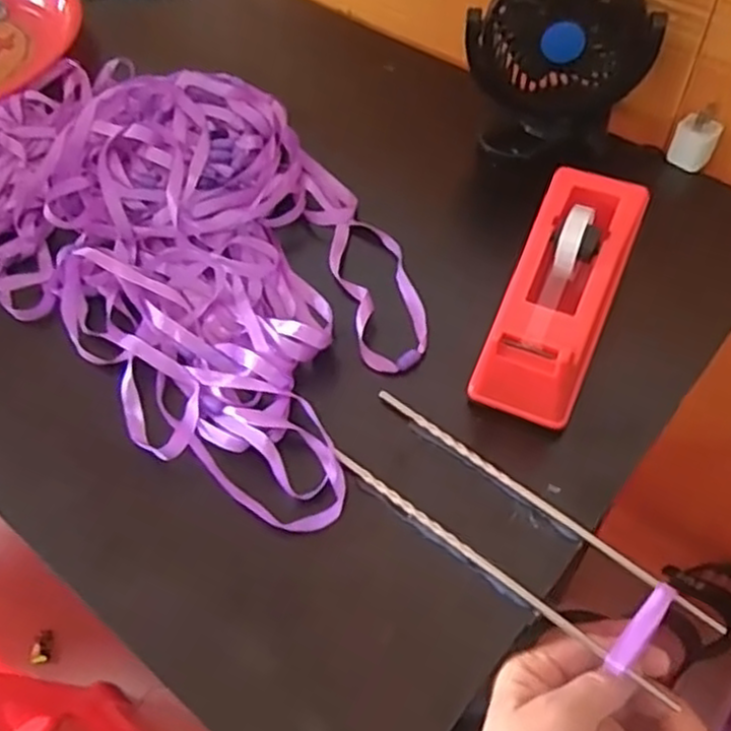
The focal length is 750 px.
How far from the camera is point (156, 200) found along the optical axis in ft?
1.786

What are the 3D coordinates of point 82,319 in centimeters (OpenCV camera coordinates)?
(-19.4, -3.2, 51.5)

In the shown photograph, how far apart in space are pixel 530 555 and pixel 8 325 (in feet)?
1.259

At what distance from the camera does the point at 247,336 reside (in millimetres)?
482

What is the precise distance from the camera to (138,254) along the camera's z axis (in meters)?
0.533

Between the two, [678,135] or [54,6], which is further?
[54,6]

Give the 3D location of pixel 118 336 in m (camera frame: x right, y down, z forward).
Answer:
(-0.163, -0.019, 0.496)

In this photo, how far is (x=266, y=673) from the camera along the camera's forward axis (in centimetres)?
43.2

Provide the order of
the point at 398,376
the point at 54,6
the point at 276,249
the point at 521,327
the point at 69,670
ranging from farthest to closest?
the point at 69,670 → the point at 54,6 → the point at 276,249 → the point at 398,376 → the point at 521,327

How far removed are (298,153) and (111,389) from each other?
228 millimetres

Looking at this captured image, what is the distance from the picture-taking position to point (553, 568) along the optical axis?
1.326 ft

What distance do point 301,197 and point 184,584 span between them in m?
0.289

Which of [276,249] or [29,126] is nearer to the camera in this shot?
[276,249]

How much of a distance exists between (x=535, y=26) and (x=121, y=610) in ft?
1.485

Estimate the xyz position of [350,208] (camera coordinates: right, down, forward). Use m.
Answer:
(-0.011, -0.114, 0.548)

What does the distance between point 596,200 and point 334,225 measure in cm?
18.3

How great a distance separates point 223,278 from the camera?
20.26 inches

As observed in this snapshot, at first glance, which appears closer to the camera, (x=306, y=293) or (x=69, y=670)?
(x=306, y=293)

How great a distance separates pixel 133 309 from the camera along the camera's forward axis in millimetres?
504

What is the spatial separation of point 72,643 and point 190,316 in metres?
0.919

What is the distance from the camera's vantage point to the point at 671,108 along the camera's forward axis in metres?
0.565

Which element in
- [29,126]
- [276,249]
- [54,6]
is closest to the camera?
[276,249]

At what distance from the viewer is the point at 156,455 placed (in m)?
0.443
